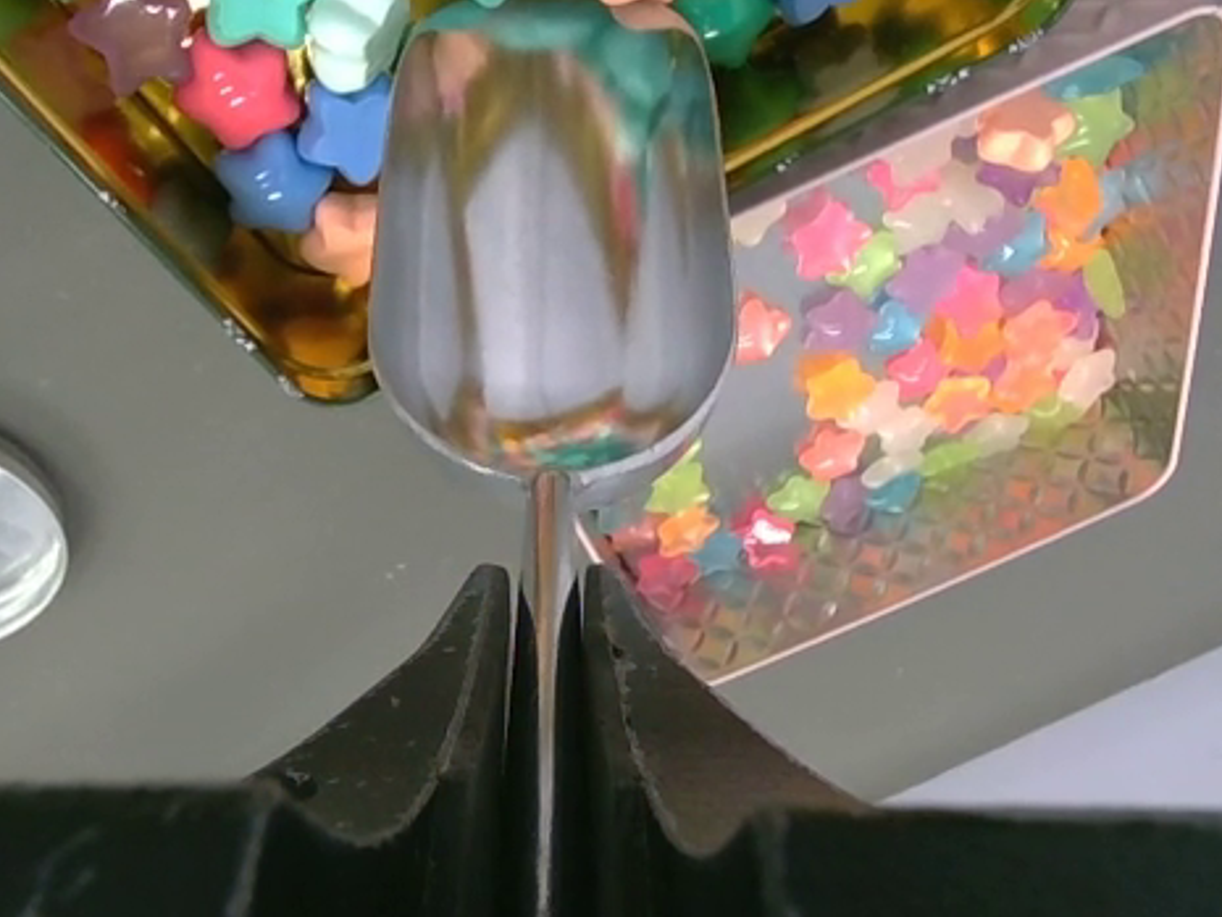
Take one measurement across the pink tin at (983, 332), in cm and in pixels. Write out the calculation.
Real span ≈ 18.2 cm
Opposite edges: (595, 518), (1211, 223)
Span in pixels = √((1211 - 595)² + (518 - 223)²) = 683 px
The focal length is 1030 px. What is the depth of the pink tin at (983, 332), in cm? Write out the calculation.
Distance from the camera = focal length × real span / span in pixels = 1030 × 18.2 / 683 = 27.4 cm
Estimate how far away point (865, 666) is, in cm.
45.4
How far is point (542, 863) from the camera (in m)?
0.10
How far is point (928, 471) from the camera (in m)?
0.34
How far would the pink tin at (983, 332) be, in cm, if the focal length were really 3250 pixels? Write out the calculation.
Distance from the camera = focal length × real span / span in pixels = 3250 × 18.2 / 683 = 86.6 cm
